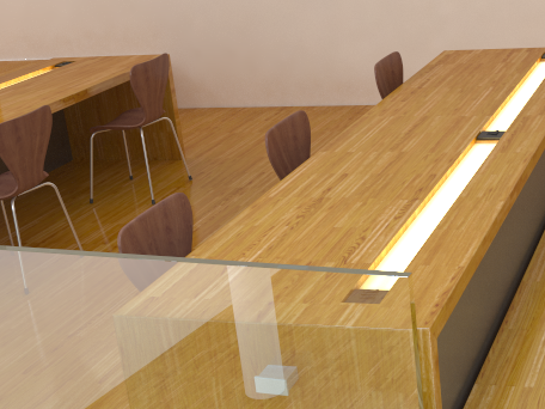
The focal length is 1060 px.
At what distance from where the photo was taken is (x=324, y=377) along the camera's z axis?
2.23 meters

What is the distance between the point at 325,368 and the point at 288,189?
1144mm

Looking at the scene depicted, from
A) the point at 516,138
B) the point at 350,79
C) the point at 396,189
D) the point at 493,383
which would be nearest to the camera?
the point at 493,383

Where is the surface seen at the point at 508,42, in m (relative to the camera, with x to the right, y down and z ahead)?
(1.47, -1.01, 6.54)

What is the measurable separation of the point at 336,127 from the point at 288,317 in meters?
4.39

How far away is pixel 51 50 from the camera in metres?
7.86

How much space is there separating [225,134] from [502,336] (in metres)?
4.04

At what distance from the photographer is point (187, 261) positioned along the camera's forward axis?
2.30m

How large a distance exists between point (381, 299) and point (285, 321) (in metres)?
0.24

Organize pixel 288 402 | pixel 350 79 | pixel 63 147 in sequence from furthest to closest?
pixel 350 79 → pixel 63 147 → pixel 288 402

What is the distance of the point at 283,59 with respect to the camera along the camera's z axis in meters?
7.17

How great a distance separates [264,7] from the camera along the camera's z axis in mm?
7101

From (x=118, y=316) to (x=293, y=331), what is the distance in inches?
17.3

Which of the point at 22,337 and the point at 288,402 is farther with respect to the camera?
the point at 22,337

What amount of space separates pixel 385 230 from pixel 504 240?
1.33ft

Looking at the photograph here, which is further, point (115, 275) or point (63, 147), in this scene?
point (63, 147)

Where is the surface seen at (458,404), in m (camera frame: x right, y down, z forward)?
(0.45, 0.48, 2.51)

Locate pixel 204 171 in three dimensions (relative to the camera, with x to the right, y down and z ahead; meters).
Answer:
(-0.37, -0.18, 5.91)

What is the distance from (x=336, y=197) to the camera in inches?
124

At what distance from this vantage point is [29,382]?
104 inches

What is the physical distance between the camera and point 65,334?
8.28ft

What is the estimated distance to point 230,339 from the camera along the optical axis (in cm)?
231
